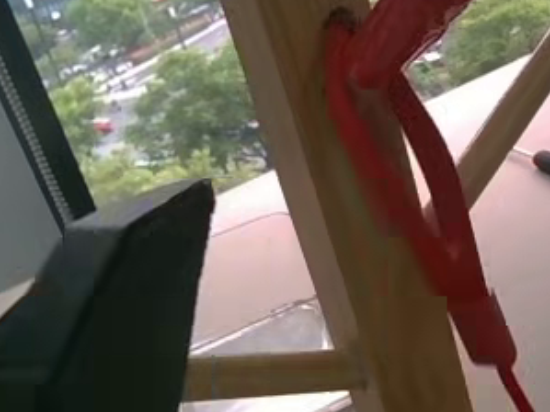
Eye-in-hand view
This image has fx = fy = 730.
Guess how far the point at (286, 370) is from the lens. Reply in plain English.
From where the picture was taken, the point at (286, 370) is about 17.2 cm away.

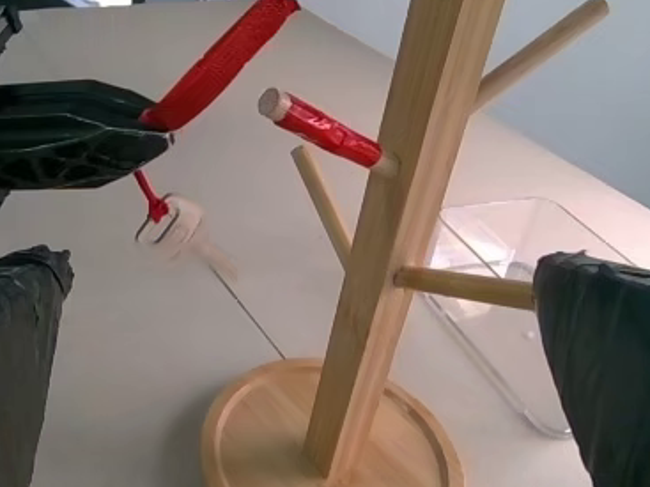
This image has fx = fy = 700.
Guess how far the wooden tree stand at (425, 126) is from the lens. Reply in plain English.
From where the picture was taken, the wooden tree stand at (425, 126) is about 23.8 cm away.

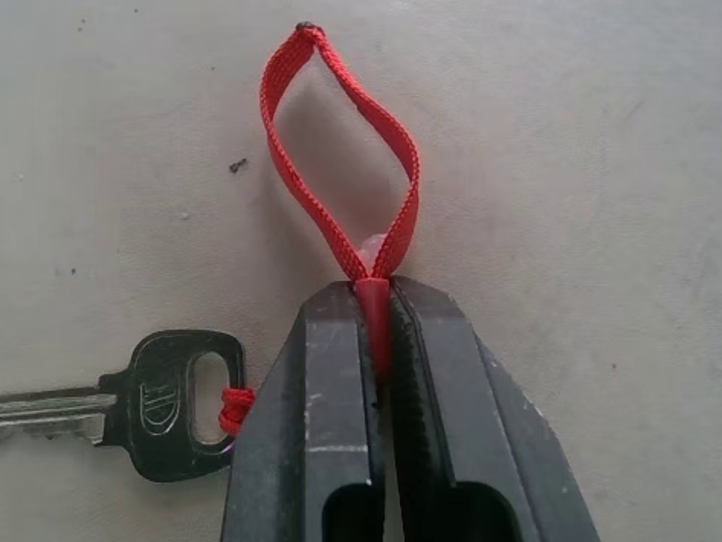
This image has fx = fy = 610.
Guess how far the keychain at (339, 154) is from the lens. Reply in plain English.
From where the picture was taken, the keychain at (339, 154) is about 11.9 cm away.

